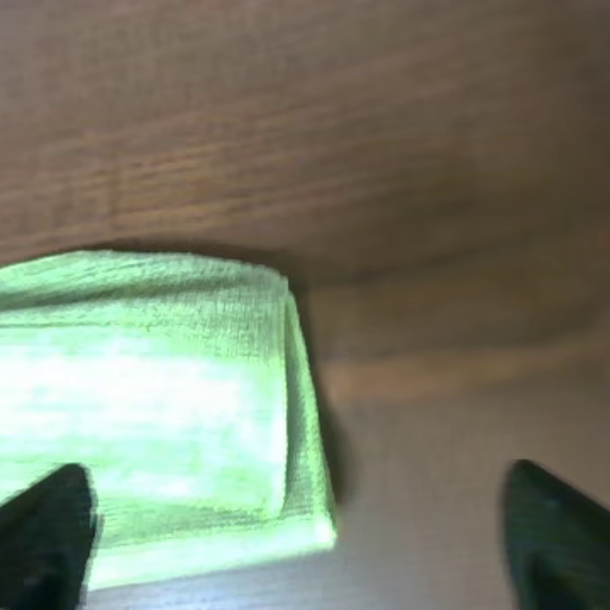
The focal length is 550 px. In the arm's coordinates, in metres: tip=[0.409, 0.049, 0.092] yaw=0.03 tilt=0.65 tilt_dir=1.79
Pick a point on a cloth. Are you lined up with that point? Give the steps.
Cloth: at (112, 361)
Going straight down, the gripper lands at: (328, 463)
Offset right in the image ≈ -0.073 m
Offset up in the image ≈ 0.033 m
Image right, in the arm's axes = (cos(yaw), sin(yaw)) = (cos(0.03), sin(0.03)) = (1.000, 0.030)
Image up, in the arm's axes = (-sin(yaw), cos(yaw)) = (-0.030, 1.000)
Move = offset right × image right + offset up × image up = -0.073 × (1.000, 0.030) + 0.033 × (-0.030, 1.000) = (-0.074, 0.031) m
New position = tip + move = (0.409, 0.049) + (-0.074, 0.031) = (0.335, 0.080) m
Length of the move = √((-0.074)² + 0.031²) = 0.080 m
Lined up (within 0.02 m)? 0.080 ≥ 0.02, so no
